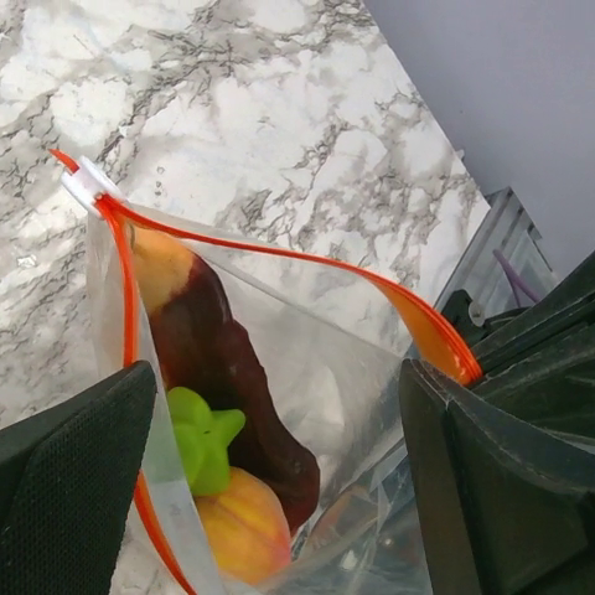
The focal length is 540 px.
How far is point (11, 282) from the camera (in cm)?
32.1
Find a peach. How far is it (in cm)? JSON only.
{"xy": [246, 527], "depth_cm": 27.4}
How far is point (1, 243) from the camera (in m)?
0.32
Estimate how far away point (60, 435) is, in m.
0.09
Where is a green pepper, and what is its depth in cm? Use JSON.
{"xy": [200, 441], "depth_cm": 24.7}
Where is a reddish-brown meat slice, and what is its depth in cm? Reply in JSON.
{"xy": [221, 360], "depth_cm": 26.0}
